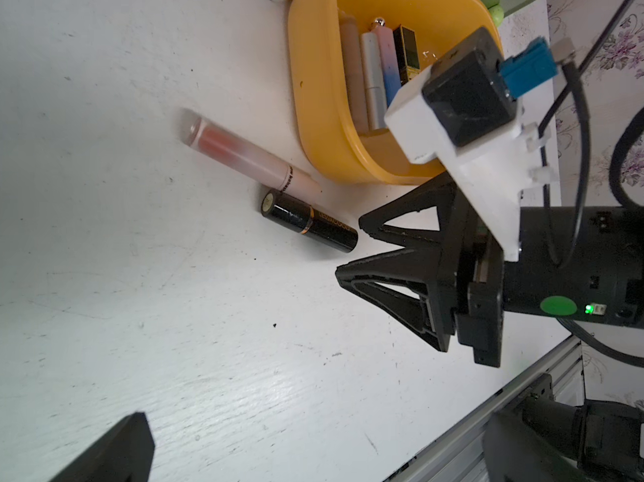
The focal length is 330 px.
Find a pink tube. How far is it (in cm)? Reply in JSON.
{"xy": [211, 140], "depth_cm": 19.5}
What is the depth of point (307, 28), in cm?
21.4
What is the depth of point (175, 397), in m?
0.189
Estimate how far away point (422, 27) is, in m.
0.314
